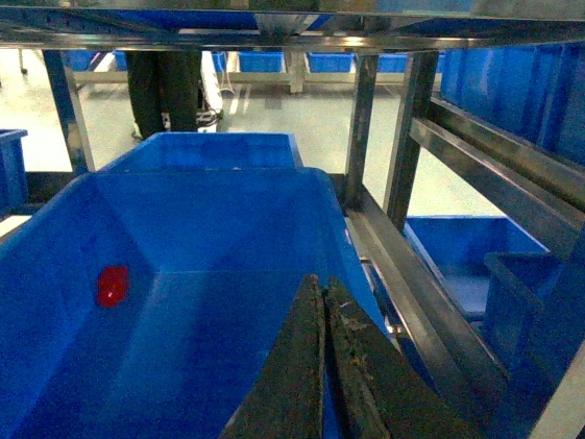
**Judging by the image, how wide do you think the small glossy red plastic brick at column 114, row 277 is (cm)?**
3.7 centimetres.

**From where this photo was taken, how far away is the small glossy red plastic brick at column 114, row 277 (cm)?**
56.1 centimetres.

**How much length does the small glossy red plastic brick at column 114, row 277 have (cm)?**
5.4 centimetres.

